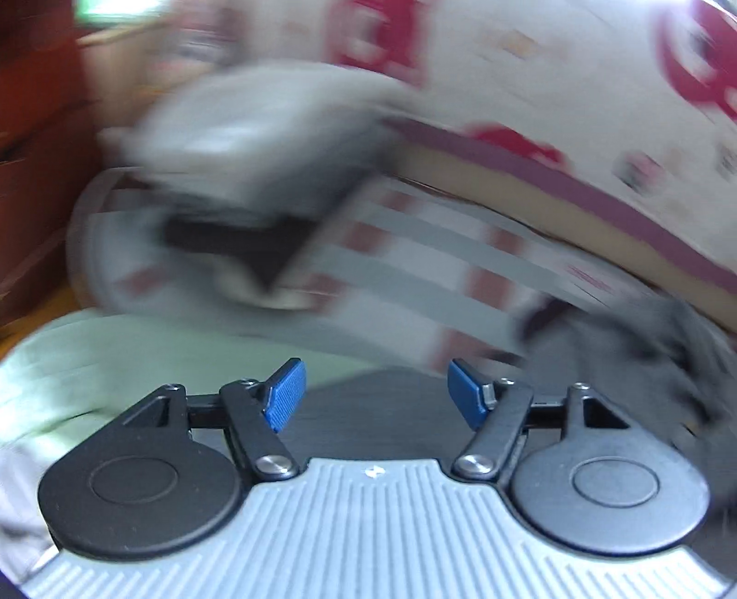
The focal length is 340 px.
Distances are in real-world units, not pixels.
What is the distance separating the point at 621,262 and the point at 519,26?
463 millimetres

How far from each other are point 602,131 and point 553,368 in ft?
1.296

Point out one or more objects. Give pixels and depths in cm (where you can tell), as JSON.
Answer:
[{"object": "checked bed sheet", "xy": [414, 277], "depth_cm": 50.3}, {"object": "cartoon-print quilt", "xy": [529, 69], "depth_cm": 42.8}, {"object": "pale green cover", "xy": [92, 360]}]

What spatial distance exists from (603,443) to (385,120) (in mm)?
503

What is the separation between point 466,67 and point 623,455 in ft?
2.022

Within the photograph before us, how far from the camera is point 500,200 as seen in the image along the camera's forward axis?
595mm

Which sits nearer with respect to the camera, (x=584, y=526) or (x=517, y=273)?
(x=584, y=526)

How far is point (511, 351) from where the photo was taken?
16.33 inches

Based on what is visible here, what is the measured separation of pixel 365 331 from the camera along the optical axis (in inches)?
17.06

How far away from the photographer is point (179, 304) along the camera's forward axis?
1.429ft

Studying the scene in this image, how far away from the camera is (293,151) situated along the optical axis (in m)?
0.348

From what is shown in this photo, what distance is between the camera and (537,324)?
45.1cm

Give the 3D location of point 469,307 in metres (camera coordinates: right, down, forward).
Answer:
(0.141, 0.012, 0.471)

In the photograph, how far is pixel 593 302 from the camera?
48.9 cm

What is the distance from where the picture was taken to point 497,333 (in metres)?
0.437

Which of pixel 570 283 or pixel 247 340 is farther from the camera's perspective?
pixel 570 283

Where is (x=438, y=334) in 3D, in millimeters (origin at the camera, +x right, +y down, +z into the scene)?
(88, 46, 435)

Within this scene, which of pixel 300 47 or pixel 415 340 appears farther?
pixel 300 47
